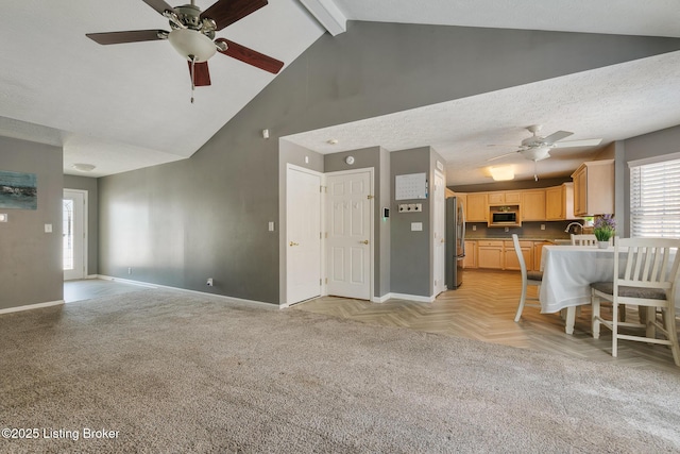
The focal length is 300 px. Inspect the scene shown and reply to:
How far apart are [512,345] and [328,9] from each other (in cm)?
400

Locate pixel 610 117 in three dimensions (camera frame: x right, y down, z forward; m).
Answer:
(3.12, -1.26, 3.42)

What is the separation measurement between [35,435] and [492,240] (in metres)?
8.39

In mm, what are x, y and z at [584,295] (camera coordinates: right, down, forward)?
(2596, 721, 3135)

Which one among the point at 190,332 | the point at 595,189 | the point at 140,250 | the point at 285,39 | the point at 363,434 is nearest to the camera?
the point at 363,434

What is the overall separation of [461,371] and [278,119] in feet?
12.3

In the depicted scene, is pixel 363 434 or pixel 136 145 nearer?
pixel 363 434

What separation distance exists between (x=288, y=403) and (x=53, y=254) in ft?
16.2

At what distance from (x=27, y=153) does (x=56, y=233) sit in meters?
1.21

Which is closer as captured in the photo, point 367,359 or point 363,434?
point 363,434

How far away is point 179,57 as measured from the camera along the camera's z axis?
3.43 meters

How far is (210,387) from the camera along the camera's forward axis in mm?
2062

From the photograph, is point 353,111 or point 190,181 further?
point 190,181

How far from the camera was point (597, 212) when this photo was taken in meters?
4.45

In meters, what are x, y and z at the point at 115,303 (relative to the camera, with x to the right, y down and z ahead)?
(-3.36, 1.14, 4.42)

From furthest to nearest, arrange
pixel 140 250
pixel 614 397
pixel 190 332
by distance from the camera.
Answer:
pixel 140 250, pixel 190 332, pixel 614 397

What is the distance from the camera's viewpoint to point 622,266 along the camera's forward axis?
2971 mm

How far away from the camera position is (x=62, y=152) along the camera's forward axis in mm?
4660

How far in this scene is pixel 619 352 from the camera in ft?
8.80

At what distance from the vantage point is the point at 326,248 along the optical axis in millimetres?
4969

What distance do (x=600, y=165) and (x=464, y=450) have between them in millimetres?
4892

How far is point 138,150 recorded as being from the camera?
4852mm

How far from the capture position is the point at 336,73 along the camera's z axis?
378 centimetres
